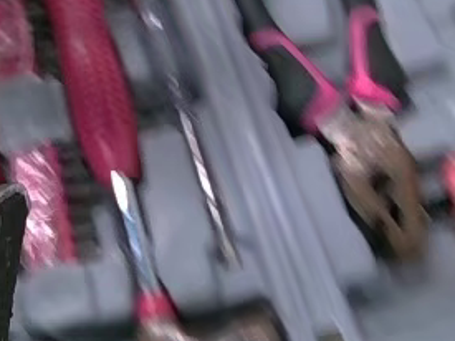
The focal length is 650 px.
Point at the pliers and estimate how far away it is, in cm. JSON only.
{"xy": [349, 116], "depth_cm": 23.3}
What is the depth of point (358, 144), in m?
0.227
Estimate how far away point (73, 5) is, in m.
0.261
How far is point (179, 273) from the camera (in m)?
0.212
